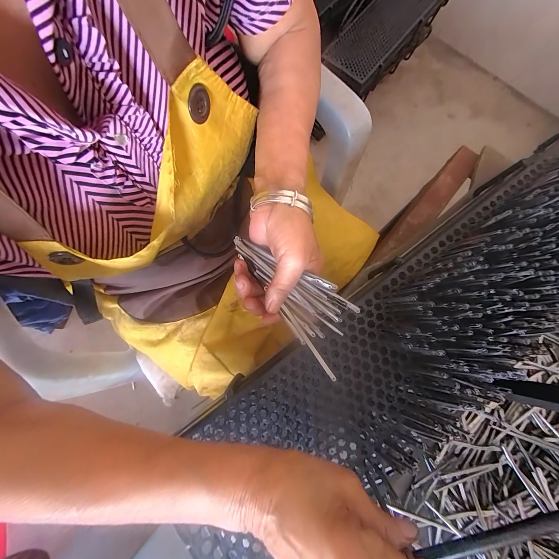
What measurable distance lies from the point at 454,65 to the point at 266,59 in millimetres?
1298

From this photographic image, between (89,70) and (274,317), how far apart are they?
0.724 feet

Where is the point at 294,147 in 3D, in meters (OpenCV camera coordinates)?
(0.014, -0.123, 0.230)

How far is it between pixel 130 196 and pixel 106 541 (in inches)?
37.16

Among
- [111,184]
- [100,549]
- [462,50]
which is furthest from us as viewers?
[462,50]

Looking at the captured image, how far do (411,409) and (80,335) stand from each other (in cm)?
88.4

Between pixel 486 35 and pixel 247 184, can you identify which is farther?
pixel 486 35

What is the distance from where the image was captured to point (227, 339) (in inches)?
13.58

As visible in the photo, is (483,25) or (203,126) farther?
(483,25)

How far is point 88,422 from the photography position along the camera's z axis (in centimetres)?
18.3

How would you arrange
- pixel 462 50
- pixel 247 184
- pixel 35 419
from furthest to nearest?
pixel 462 50 > pixel 247 184 > pixel 35 419

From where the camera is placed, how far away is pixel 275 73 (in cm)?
24.2

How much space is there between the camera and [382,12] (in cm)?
95.0

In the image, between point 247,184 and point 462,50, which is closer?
point 247,184

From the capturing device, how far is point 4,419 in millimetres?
166

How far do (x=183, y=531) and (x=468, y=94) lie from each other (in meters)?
1.545

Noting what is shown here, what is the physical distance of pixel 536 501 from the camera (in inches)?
10.63

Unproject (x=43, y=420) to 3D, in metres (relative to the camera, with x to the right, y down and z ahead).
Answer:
(-0.168, 0.100, 0.176)

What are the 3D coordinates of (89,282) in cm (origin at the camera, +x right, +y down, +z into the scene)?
(-24.1, 0.3, 31.2)

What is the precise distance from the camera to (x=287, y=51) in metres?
0.233

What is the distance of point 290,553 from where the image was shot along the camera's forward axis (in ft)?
0.441

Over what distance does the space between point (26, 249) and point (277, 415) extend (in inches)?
9.73

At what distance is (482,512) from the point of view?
26.4 cm
